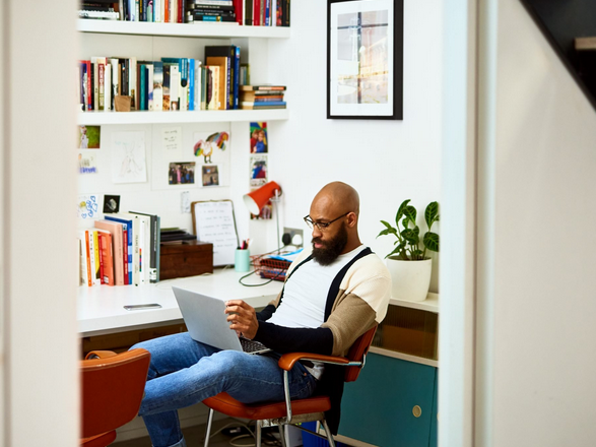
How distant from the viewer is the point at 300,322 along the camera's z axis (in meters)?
3.17

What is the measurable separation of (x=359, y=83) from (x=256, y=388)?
1.59 m

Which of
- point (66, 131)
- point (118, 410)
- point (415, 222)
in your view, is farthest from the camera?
point (415, 222)

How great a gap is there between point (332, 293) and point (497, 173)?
1.54m

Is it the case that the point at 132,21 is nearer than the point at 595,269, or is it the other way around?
the point at 595,269

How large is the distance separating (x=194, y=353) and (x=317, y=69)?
63.4 inches

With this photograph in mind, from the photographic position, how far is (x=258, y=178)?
428cm

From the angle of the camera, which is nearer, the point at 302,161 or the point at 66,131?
the point at 66,131

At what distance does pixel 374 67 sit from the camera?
11.8ft

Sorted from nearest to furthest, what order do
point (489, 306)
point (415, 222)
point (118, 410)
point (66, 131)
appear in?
1. point (66, 131)
2. point (489, 306)
3. point (118, 410)
4. point (415, 222)

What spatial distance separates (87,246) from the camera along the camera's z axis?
365cm

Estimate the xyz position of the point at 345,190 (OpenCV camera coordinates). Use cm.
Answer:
(20, -14, 322)

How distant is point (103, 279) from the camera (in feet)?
12.1

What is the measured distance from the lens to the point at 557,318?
5.84 ft

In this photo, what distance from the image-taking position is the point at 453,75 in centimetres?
165

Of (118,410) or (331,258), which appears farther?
(331,258)

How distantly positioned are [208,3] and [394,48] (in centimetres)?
100

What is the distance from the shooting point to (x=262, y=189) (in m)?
4.04

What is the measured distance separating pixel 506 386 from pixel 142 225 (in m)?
2.37

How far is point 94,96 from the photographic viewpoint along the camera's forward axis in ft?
11.9

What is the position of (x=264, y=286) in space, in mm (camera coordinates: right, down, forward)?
(-159, 302, 3646)

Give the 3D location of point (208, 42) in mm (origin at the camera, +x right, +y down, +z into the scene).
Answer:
(-482, -978, 4140)

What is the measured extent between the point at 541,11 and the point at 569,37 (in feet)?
0.39
